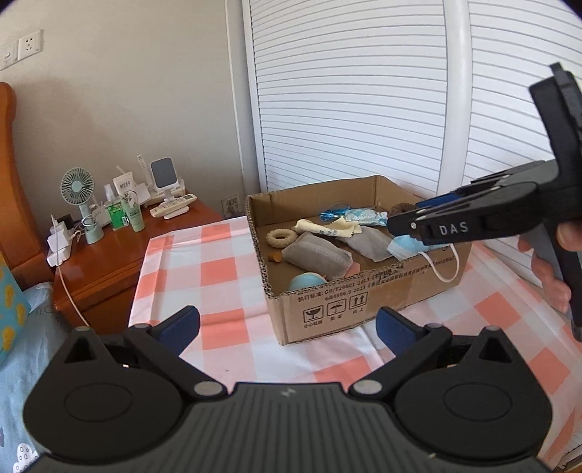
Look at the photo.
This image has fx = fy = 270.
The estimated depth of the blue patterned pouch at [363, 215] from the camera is 430 mm.
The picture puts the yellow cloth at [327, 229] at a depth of 382 mm.
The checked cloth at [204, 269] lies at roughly 405 mm from the camera.
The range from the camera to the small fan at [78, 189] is 558 mm.
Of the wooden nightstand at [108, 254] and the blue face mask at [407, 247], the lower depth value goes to the blue face mask.
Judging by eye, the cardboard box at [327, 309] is 262 mm from the camera.
